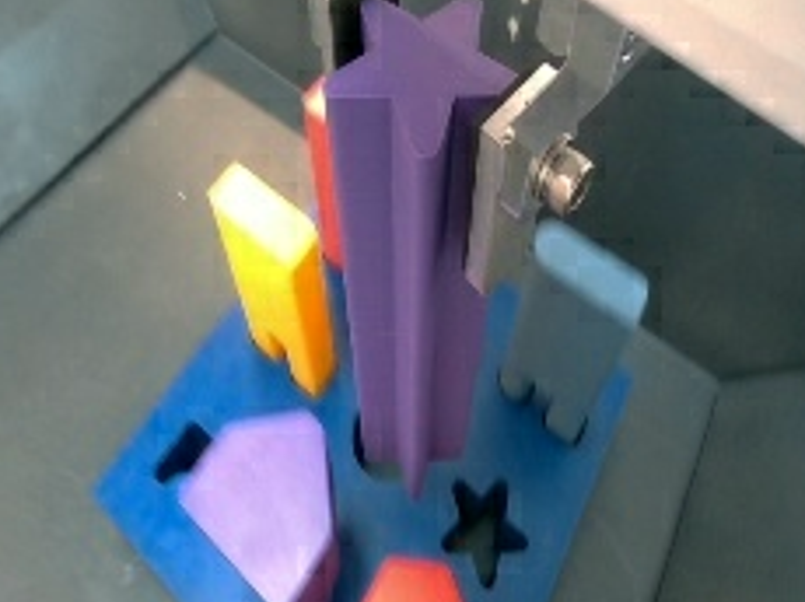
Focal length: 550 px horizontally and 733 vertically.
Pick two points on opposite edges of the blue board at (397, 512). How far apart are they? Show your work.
Actual size ≈ 24.0 cm
Edges: (152, 416), (559, 576)
Size in the image = √((559 − 152)² + (576 − 416)²) = 437 px
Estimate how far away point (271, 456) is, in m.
0.207
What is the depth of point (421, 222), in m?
0.121
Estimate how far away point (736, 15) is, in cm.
6.3
